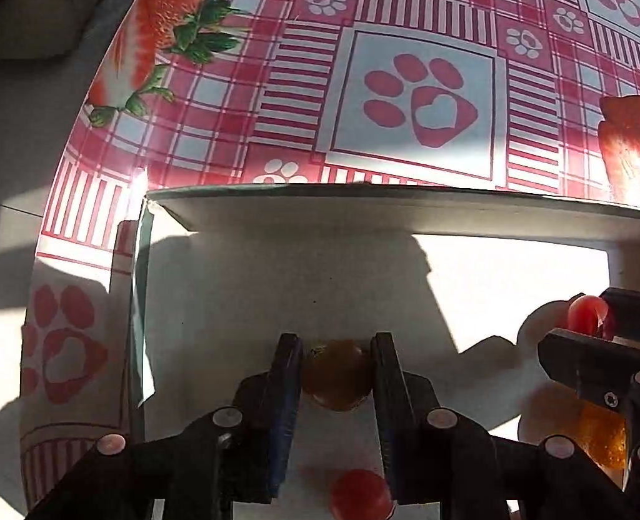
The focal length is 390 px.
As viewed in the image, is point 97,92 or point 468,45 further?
point 468,45

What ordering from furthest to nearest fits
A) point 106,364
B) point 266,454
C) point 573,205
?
point 106,364 → point 573,205 → point 266,454

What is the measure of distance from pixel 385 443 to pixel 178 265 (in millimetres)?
94

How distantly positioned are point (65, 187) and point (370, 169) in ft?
0.36

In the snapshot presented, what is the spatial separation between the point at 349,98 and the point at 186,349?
117mm

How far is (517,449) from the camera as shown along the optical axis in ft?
0.23

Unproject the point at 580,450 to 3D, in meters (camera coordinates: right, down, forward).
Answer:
(0.054, 0.041, 0.060)

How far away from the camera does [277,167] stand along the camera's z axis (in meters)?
0.14

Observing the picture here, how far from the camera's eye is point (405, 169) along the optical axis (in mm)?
143

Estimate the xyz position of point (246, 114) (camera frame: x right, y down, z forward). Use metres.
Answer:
(-0.030, -0.059, 0.148)

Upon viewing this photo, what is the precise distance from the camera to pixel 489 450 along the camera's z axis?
0.218 feet

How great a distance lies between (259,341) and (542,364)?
0.10 m

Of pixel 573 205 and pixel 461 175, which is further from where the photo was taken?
pixel 461 175

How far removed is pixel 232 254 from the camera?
0.453 ft

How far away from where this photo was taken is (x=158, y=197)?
107mm

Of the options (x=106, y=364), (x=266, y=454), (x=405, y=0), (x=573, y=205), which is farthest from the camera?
(x=405, y=0)

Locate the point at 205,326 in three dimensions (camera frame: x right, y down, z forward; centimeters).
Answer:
(-4.2, 2.4, 13.5)

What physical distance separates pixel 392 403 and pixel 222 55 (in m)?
0.15

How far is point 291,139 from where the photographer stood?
146 millimetres

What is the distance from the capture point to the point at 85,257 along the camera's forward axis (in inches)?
4.79

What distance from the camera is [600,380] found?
8.6 centimetres

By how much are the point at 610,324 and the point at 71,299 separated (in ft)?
0.64
